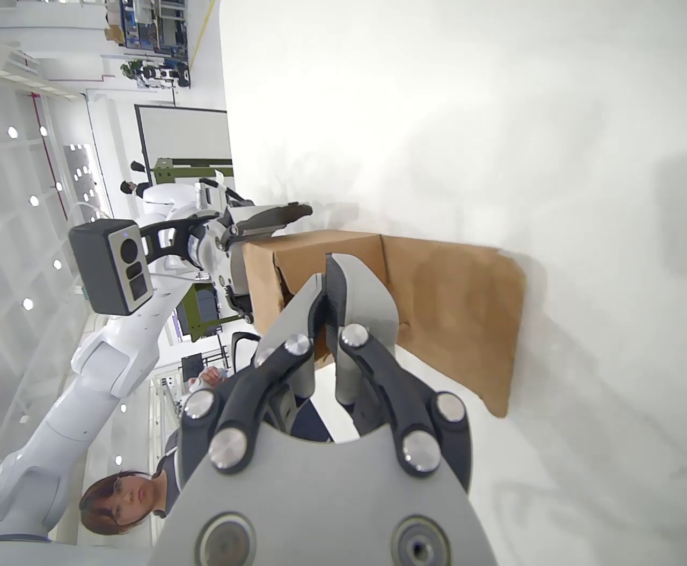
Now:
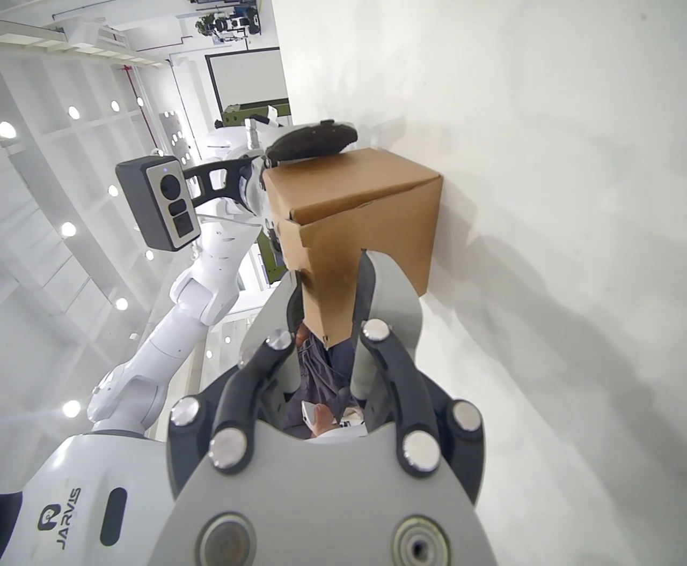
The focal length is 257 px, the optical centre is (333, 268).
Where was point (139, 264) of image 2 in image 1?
[13, 315]
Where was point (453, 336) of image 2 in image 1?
hidden
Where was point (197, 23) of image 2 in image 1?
[123, 66]
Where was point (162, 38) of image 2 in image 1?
[80, 72]
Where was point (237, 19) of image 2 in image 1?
[167, 70]
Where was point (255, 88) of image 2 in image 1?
[185, 142]
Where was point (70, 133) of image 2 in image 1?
out of view
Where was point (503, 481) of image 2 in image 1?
hidden
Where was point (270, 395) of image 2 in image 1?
on the gripper
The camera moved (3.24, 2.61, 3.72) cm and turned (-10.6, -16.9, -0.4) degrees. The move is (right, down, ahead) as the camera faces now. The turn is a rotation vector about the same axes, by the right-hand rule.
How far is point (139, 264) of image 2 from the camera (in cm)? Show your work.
Same point in image 1: (13, 315)
Lens distortion: too large to triangulate
Depth ~ 518.3 cm
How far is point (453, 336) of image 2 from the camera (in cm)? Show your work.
Same point in image 1: hidden, so can't triangulate
Depth ~ 14.5 cm
